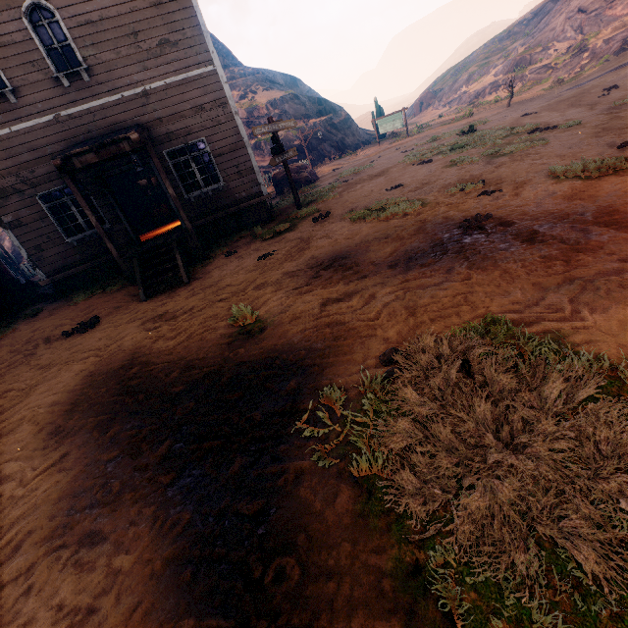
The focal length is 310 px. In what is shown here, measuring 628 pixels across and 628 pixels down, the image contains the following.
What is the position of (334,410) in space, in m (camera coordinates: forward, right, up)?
(2.85, 0.18, -0.88)

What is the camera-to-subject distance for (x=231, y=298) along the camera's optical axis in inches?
245

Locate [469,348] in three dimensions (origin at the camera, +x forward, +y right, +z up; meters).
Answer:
(2.68, 1.33, -0.30)

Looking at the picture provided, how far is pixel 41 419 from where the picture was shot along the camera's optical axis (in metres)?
4.42

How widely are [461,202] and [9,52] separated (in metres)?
12.3

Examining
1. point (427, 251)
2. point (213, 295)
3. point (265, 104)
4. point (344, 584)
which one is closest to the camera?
point (344, 584)

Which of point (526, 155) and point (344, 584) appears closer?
point (344, 584)

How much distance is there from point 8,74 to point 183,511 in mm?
12348

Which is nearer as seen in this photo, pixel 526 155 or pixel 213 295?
pixel 213 295

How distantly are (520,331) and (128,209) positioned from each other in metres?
19.5

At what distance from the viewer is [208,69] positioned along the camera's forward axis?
975 centimetres

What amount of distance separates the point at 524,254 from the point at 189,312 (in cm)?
579

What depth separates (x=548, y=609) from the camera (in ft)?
4.66

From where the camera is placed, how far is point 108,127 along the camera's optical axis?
9.52 metres

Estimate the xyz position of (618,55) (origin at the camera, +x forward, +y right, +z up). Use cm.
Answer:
(2159, 2095, 1778)

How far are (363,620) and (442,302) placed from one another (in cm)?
316

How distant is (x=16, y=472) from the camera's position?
3.56 meters

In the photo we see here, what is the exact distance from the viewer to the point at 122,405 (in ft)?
13.4

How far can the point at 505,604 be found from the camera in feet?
4.77

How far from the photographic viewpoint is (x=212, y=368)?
4.16 metres

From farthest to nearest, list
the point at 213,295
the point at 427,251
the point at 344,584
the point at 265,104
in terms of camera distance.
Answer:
1. the point at 265,104
2. the point at 213,295
3. the point at 427,251
4. the point at 344,584

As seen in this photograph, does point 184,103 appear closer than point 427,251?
No

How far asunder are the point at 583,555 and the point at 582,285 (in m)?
2.90
